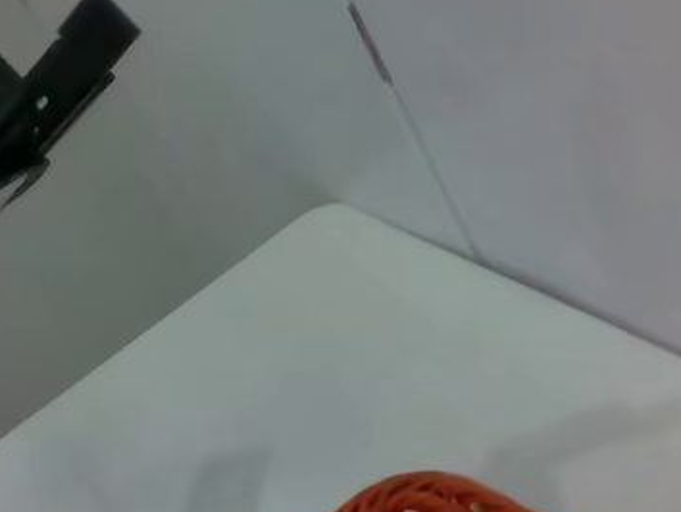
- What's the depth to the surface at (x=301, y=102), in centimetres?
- 69.7 cm.
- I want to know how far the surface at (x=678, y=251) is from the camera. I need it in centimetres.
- 46.6 cm.
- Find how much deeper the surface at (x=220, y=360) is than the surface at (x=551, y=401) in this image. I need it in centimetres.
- 16.1 cm.
